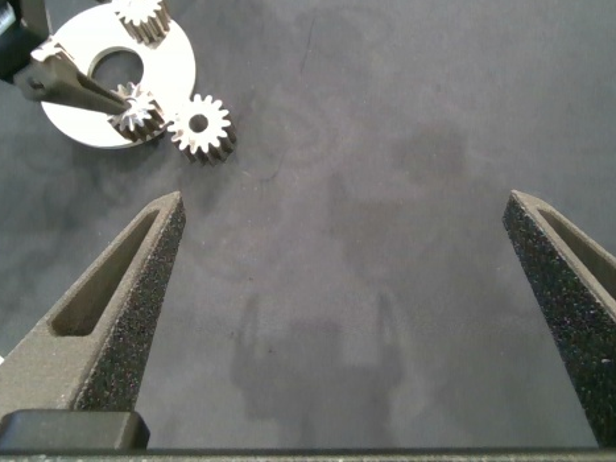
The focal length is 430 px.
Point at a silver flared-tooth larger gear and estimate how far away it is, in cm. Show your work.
Position in the image: (203, 139)
Endpoints: (182, 109), (229, 153)
Size in the image = sqrt((229 - 182)**2 + (153 - 109)**2) = 64 px
Actual size ~ 5.2 cm
Distance = focal length * actual size / size in the image = 430 * 5.2 / 64 = 34.9 cm
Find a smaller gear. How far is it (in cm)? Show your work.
Position in the image: (139, 124)
Endpoints: (118, 131), (152, 97)
Size in the image = sqrt((152 - 118)**2 + (131 - 97)**2) = 48 px
Actual size ~ 3.9 cm
Distance = focal length * actual size / size in the image = 430 * 3.9 / 48 = 34.9 cm
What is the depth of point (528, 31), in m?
0.386
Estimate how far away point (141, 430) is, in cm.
6.6
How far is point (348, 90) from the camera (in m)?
0.377
